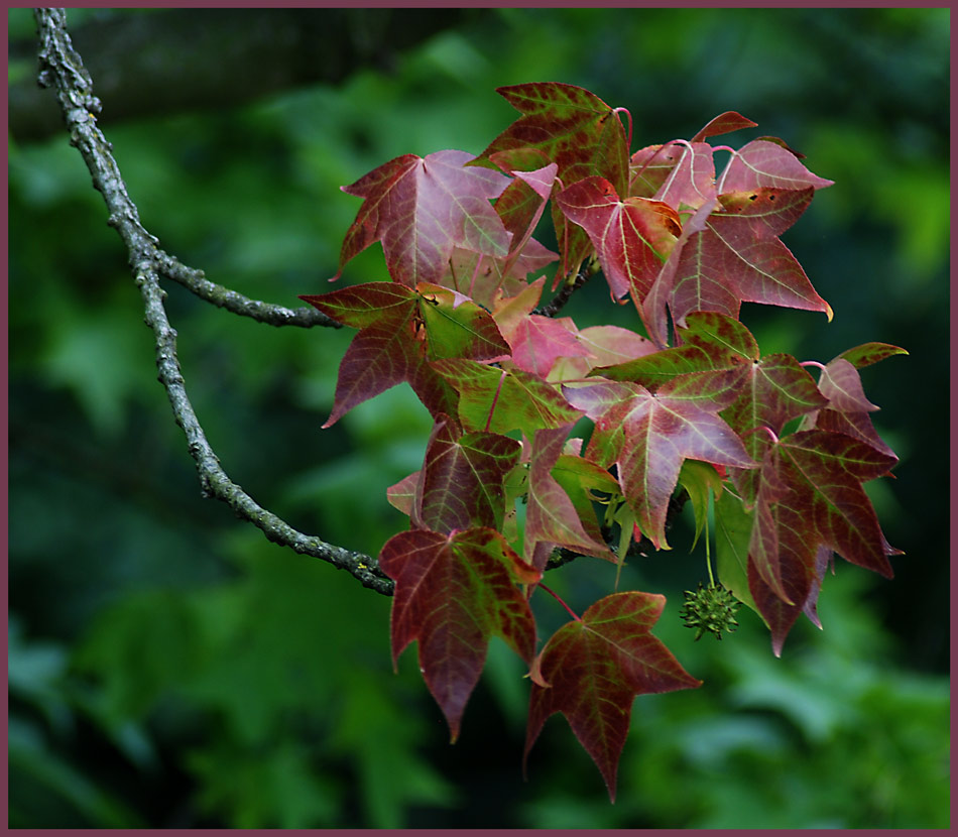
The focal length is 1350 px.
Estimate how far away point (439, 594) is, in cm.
67.1
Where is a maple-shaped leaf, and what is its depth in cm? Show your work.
Position in the image: (812, 518)
Opposite edges: (773, 641), (846, 436)
Apparent size = sqrt((846 - 773)^2 + (641 - 436)^2) = 218 px
Physical size: about 11.2 cm
Distance from the camera = focal length * physical size / apparent size = 1350 * 11.2 / 218 = 69.4 cm
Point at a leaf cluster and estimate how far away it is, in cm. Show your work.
Position in the image: (604, 385)
Opposite edges: (554, 83), (614, 794)
Apparent size = sqrt((614 - 554)^2 + (794 - 83)^2) = 714 px
Physical size: about 37.7 cm
Distance from the camera = focal length * physical size / apparent size = 1350 * 37.7 / 714 = 71.3 cm
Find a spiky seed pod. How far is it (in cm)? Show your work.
Position in the image: (710, 610)
Opposite edges: (683, 607), (734, 613)
Apparent size = sqrt((734 - 683)^2 + (613 - 607)^2) = 51 px
Physical size: about 2.8 cm
Distance from the camera = focal length * physical size / apparent size = 1350 * 2.8 / 51 = 74.1 cm
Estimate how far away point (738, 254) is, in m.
0.738
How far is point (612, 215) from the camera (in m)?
0.741
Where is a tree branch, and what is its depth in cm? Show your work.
Position in the image: (151, 291)
Opposite edges: (34, 9), (385, 594)
Apparent size = sqrt((385 - 34)^2 + (594 - 9)^2) = 682 px
Physical size: about 42.8 cm
Distance from the camera = focal length * physical size / apparent size = 1350 * 42.8 / 682 = 84.7 cm
